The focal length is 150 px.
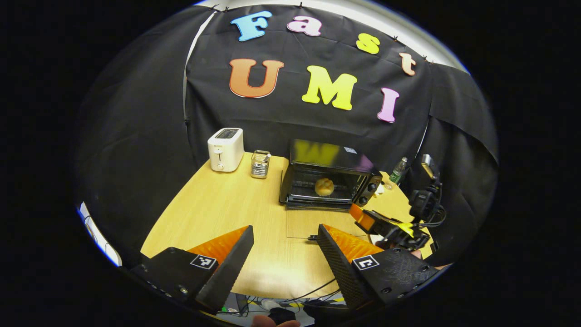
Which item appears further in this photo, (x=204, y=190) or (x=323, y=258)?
(x=204, y=190)

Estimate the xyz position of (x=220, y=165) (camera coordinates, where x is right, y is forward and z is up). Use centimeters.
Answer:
(-28.7, 54.2, 0.7)

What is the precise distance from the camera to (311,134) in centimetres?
84.8

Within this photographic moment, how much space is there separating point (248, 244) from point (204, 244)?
4.7 centimetres

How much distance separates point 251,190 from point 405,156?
3.659ft

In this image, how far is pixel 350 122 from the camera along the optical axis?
2.737 ft

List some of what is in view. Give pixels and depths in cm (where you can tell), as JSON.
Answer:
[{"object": "oven", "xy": [331, 175]}, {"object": "wooden table", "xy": [218, 213], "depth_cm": 38.2}, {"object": "wire utensil holder", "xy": [260, 163]}, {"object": "white toaster", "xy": [225, 148], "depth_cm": 51.2}]

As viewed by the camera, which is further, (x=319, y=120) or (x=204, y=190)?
(x=319, y=120)

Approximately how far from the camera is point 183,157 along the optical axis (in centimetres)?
69.5

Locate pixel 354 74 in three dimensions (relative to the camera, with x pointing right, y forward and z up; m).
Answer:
(0.406, 0.674, 0.669)

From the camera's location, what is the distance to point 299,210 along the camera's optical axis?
46.6 cm

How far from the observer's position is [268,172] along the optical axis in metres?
0.637

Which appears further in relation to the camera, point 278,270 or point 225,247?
point 278,270

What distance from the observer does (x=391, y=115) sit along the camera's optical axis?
775 millimetres

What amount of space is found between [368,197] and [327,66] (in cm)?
84.6

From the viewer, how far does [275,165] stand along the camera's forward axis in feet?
2.304

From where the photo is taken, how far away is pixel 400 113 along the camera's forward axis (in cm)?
74.4

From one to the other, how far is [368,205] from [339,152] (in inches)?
11.12
